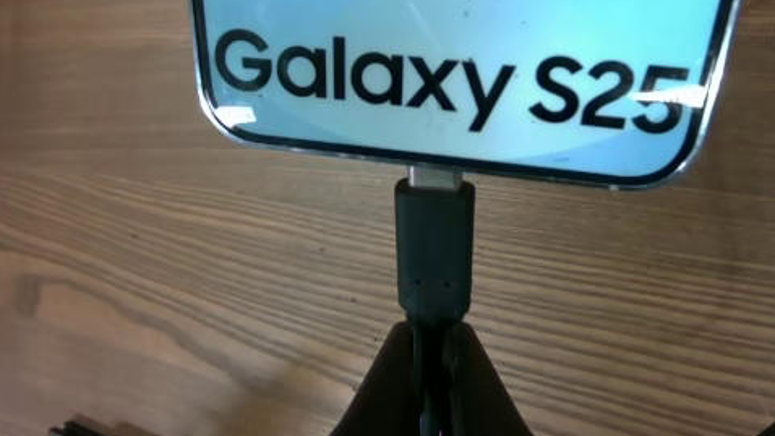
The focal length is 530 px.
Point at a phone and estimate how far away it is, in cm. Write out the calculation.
Location: (462, 15)
Edge pixels: (193, 25), (732, 25)
Apparent size = 732 − 193 = 539 px
Real size ≈ 7.0 cm
Distance = focal length × real size / apparent size = 530 × 7.0 / 539 = 6.9 cm
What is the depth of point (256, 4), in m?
0.071
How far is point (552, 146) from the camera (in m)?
0.070
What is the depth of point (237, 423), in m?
0.406
